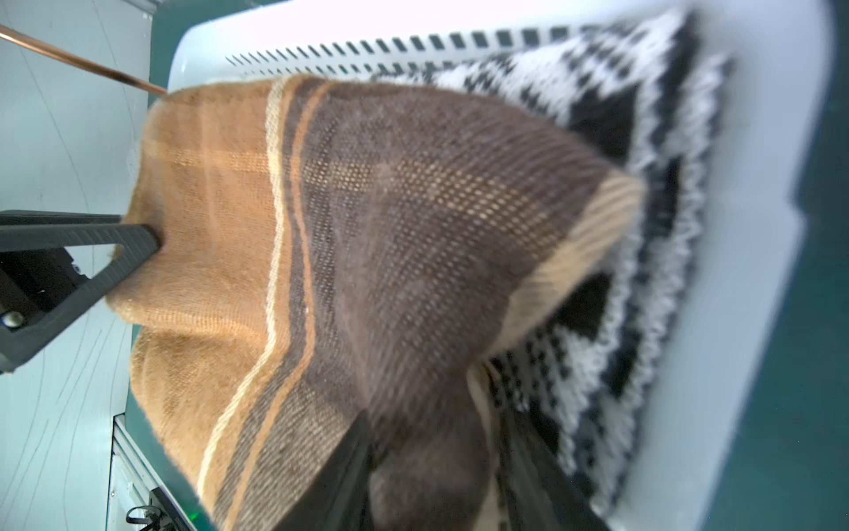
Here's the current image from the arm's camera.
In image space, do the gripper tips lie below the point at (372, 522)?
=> no
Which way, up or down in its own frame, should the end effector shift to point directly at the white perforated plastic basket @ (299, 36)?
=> up
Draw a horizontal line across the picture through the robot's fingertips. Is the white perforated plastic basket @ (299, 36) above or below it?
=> above
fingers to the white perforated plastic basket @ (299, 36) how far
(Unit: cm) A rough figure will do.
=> approx. 19cm
